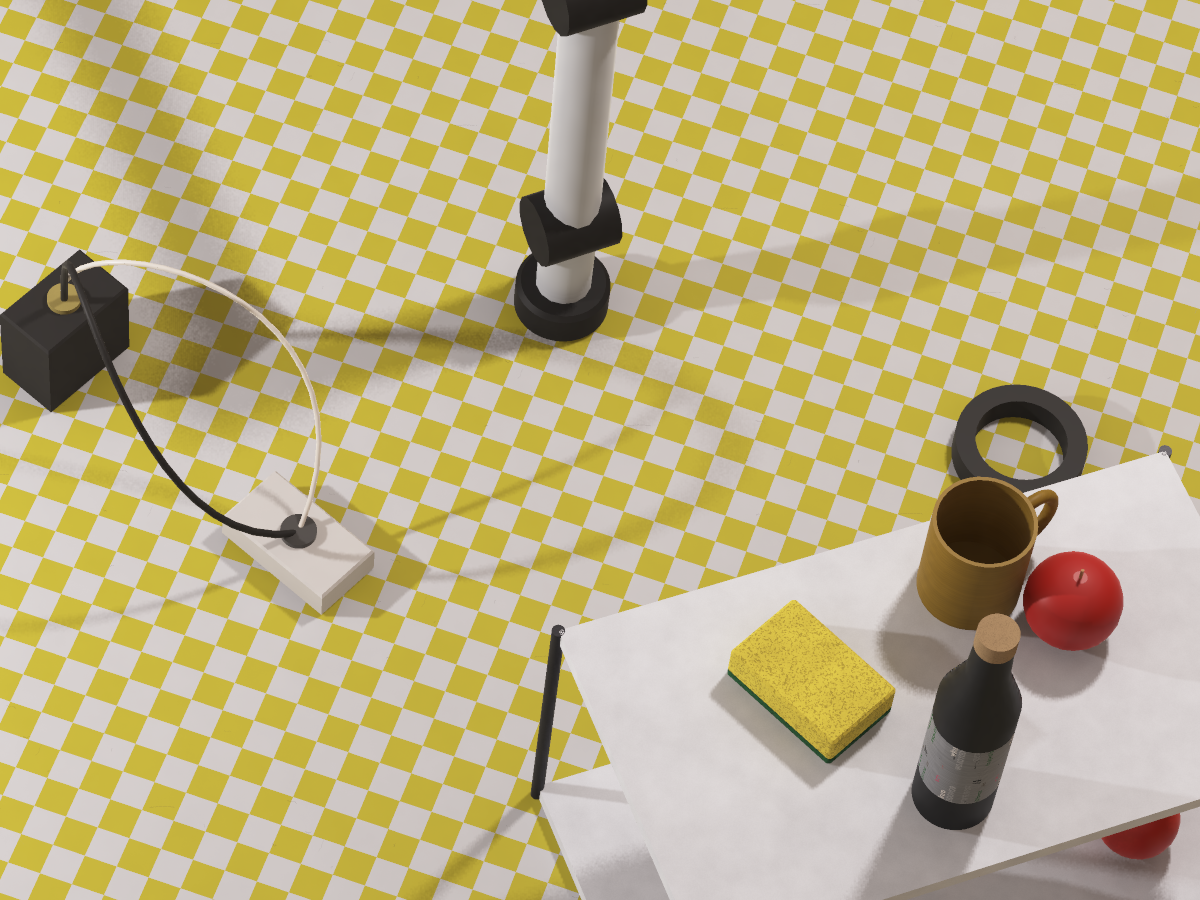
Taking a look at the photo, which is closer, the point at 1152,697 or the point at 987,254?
the point at 1152,697

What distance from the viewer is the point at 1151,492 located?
11.790ft

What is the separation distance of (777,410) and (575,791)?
404 millimetres

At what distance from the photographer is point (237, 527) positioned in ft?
12.227

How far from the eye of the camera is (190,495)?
12.082 ft

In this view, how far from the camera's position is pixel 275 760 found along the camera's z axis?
145.74 inches

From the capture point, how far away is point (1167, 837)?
366.0 cm

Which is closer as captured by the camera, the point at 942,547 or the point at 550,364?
the point at 942,547

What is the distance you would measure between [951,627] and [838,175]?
25.29 inches

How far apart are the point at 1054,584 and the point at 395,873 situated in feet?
1.870

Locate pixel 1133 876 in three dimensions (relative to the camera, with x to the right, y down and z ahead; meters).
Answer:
(0.413, 0.330, 3.688)

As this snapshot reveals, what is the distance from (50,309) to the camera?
3806mm

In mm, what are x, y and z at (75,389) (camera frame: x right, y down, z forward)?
(-425, -49, 3865)

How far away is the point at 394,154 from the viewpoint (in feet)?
13.192

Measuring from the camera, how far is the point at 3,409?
12.651 feet

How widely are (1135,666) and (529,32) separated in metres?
0.908
